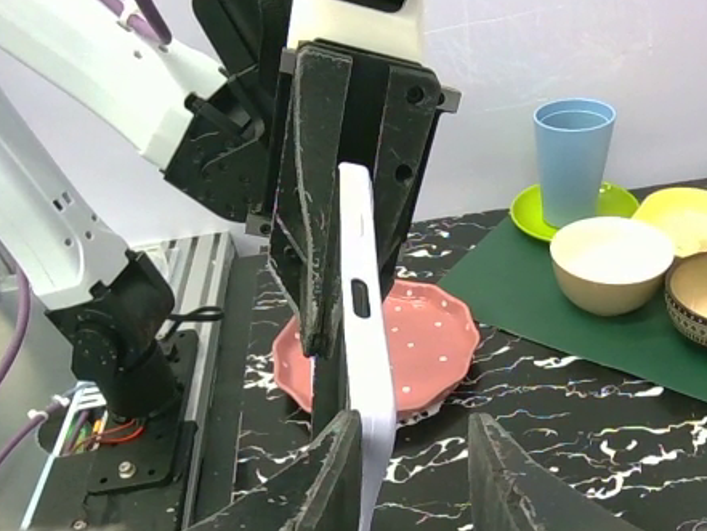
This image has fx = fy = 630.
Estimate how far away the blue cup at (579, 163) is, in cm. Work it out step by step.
Actual size: about 7.3 cm
Edge pixels: (537, 163), (605, 163)
Size in pixels = 605 - 537 = 68 px
Depth = focal length * actual size / size in pixels = 630 * 7.3 / 68 = 67.6 cm
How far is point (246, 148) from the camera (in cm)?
35.3
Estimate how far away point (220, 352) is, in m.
0.650
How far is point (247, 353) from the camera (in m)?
0.637
